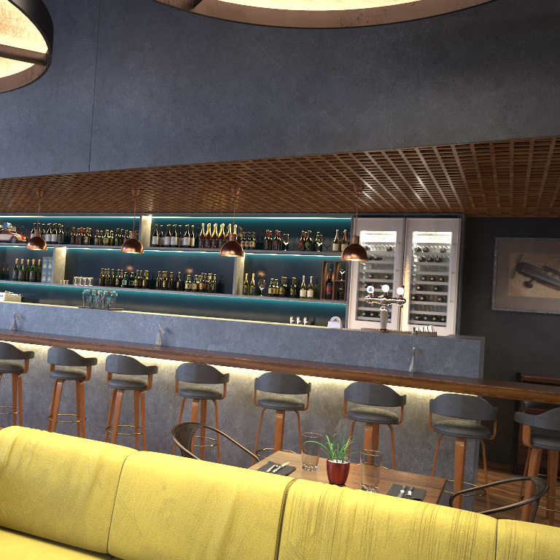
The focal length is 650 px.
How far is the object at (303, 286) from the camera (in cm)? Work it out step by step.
Opposite edges: (303, 275), (303, 298)
Real span ~ 28.1 cm
Span in the image = 298 - 275 = 23 px
Depth = focal length * real span / span in the image = 650 * 28.1 / 23 = 794.1 cm
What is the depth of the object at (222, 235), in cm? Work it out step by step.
Opposite edges: (224, 223), (219, 248)
Real span ~ 32.5 cm
Span in the image = sqrt((224 - 219)**2 + (248 - 223)**2) = 25 px
Depth = focal length * real span / span in the image = 650 * 32.5 / 25 = 845.0 cm
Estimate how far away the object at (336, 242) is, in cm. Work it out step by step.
Opposite edges: (337, 229), (335, 252)
Real span ~ 27.2 cm
Span in the image = sqrt((337 - 335)**2 + (252 - 229)**2) = 23 px
Depth = focal length * real span / span in the image = 650 * 27.2 / 23 = 768.7 cm
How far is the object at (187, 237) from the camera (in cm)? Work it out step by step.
Opposite edges: (185, 225), (188, 247)
Real span ~ 29.9 cm
Span in the image = sqrt((188 - 185)**2 + (247 - 225)**2) = 22 px
Depth = focal length * real span / span in the image = 650 * 29.9 / 22 = 883.4 cm
